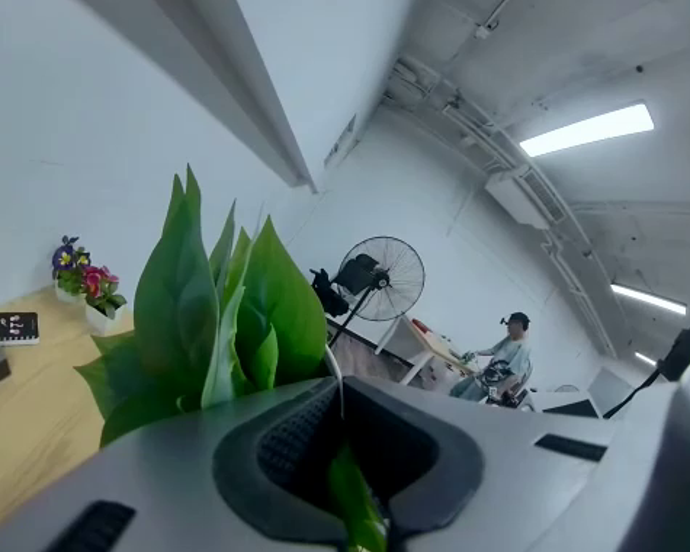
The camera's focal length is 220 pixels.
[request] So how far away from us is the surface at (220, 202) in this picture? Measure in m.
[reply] The distance from the camera to the surface at (220, 202) is 0.973m.
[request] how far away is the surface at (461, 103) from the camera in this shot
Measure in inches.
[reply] From the viewpoint of this photo, the surface at (461, 103) is 76.9in away.
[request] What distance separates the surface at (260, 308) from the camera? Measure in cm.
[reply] The surface at (260, 308) lies at roughly 11.5cm from the camera.
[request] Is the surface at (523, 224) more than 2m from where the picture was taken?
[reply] Yes.
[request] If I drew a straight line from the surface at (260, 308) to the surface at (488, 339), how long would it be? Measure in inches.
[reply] The surface at (488, 339) lies at a distance from the surface at (260, 308) of about 161.7in.
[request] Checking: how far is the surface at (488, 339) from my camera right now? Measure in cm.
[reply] Looking through the camera, the surface at (488, 339) is about 323.7cm away.
